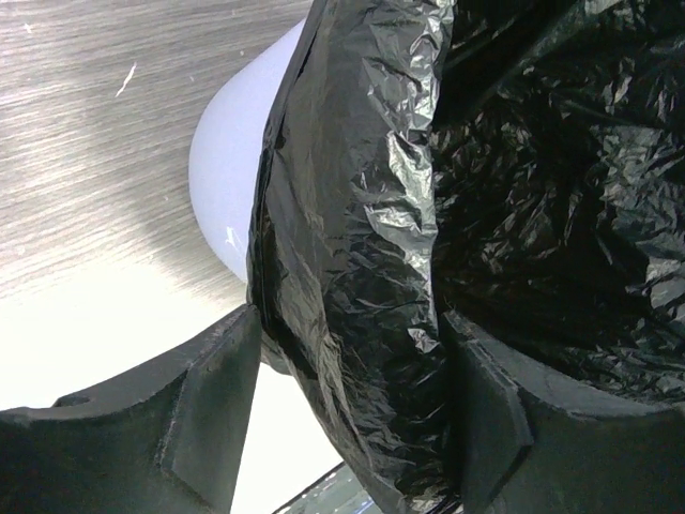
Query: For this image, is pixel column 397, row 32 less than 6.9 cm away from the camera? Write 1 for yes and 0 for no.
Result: 0
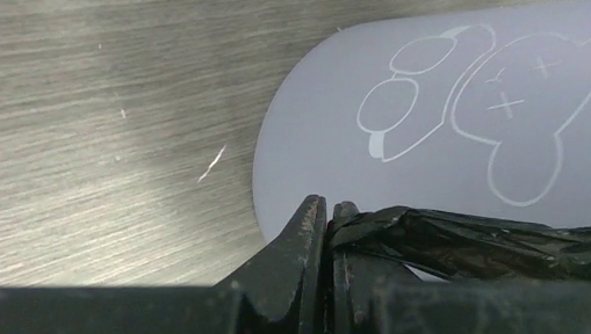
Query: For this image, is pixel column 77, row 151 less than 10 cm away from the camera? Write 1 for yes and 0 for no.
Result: 0
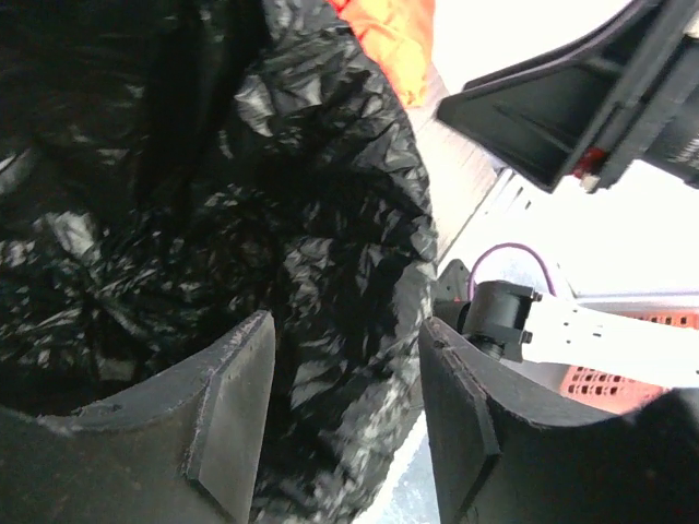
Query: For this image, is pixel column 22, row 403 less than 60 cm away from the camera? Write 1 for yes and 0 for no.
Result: 1
